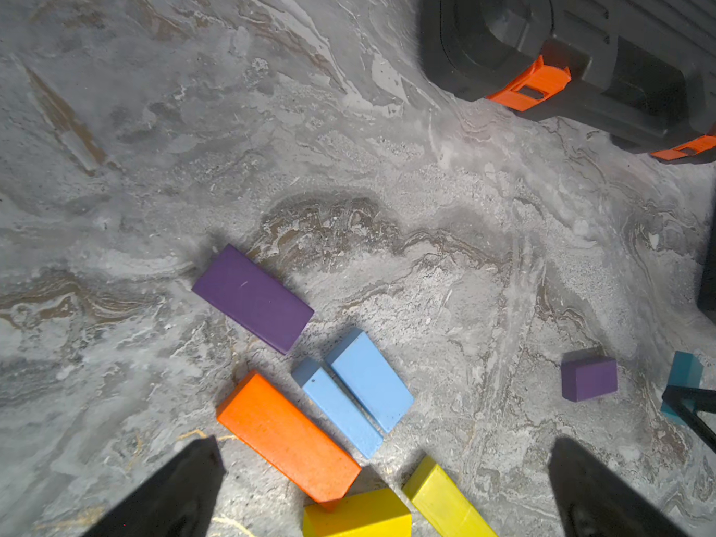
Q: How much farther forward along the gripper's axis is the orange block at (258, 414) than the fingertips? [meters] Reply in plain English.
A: Along the tool axis, the orange block at (258, 414) sits beyond the tool tip by 0.072 meters.
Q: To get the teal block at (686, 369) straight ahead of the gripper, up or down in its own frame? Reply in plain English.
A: To aim directly at the teal block at (686, 369), the end effector must shift, in its own frame, down.
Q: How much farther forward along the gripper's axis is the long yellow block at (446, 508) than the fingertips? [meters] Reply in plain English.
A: Along the tool axis, the long yellow block at (446, 508) sits beyond the tool tip by 0.083 meters.
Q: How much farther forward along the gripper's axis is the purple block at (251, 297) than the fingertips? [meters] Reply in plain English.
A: Along the tool axis, the purple block at (251, 297) sits beyond the tool tip by 0.099 meters.
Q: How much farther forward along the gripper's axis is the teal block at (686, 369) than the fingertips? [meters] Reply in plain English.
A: Along the tool axis, the teal block at (686, 369) sits beyond the tool tip by 0.209 meters.
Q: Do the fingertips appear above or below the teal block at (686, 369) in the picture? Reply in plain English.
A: In the picture, the fingertips are below the teal block at (686, 369).
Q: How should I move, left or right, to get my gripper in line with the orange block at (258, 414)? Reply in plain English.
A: Horizontally, the orange block at (258, 414) is offset from the gripper to the left.
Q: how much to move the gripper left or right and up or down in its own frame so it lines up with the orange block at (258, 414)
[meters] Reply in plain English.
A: The in-plane displacement from the gripper axis to the orange block at (258, 414) amounts to 0.068 meters to the left and 0.066 meters down.
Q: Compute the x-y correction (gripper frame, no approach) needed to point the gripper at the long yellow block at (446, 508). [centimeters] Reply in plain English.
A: In gripper coordinates, pointing the fingers straight at the long yellow block at (446, 508) calls for a shift of 4.3 centimeters to the right and 16.5 centimeters down.
